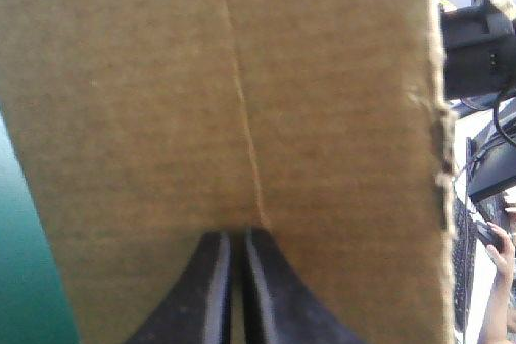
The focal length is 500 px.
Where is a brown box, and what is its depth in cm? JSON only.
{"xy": [217, 68], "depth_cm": 10.8}
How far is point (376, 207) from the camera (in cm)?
11.2
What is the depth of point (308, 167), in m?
0.112
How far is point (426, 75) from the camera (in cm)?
10.1
